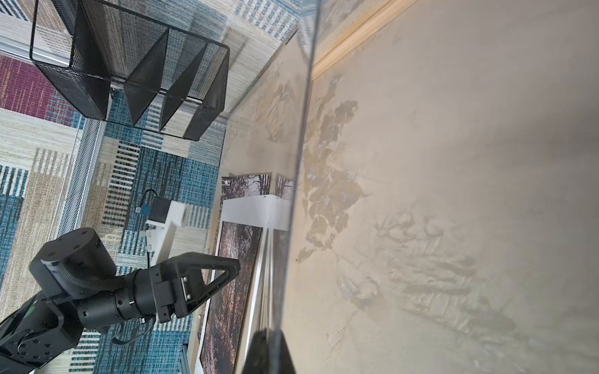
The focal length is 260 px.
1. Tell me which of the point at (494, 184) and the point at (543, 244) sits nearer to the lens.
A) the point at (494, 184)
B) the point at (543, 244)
B
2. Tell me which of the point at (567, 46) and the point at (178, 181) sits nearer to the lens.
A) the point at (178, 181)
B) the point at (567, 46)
B
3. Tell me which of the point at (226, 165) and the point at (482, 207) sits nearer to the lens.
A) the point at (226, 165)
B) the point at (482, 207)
B
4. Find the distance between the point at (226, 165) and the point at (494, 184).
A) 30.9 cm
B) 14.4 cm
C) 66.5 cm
C
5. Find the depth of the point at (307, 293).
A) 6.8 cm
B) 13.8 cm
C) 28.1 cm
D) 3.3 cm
C
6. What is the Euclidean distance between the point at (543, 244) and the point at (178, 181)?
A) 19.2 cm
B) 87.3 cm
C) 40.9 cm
B
